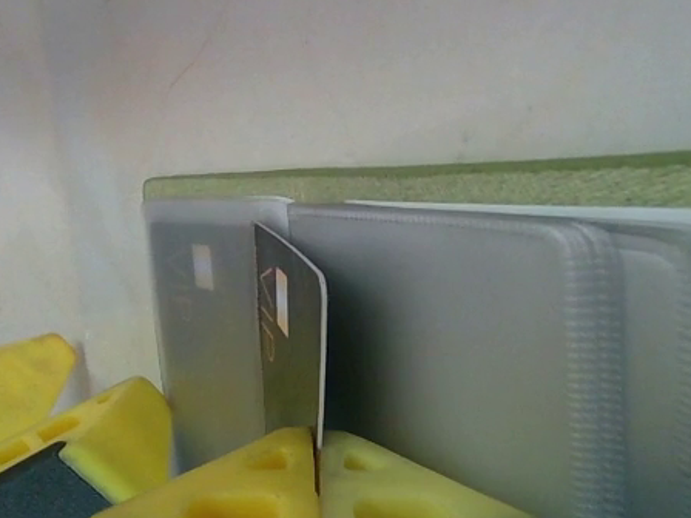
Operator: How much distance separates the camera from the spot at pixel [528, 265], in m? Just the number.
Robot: 0.079
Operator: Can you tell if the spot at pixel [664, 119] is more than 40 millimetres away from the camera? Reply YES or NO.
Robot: YES
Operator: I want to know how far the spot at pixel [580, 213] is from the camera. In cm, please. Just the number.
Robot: 7.7
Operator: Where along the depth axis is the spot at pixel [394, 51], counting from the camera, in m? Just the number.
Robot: 0.098
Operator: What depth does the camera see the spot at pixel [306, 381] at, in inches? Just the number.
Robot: 4.3
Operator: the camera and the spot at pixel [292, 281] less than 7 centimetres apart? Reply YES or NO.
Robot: NO
